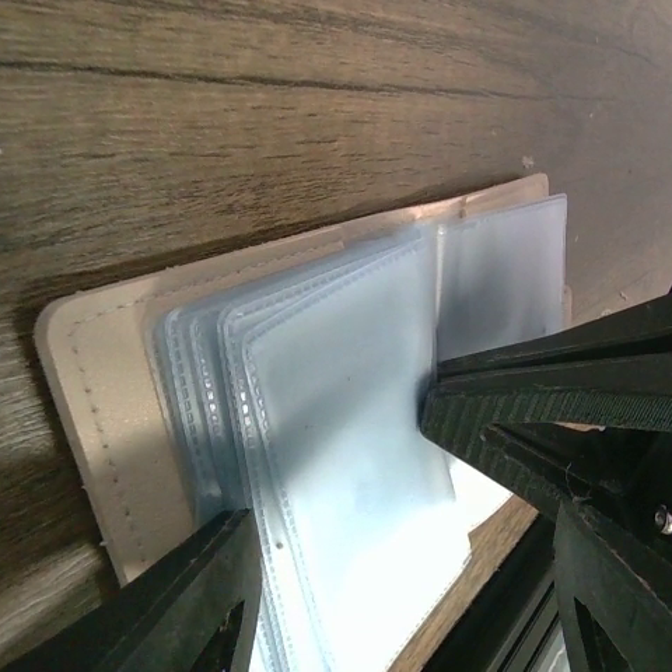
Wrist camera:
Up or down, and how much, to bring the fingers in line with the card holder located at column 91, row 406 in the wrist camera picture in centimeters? up: 3.0
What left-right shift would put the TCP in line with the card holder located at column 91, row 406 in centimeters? left: 4.5
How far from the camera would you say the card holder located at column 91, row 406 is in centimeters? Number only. 7.8
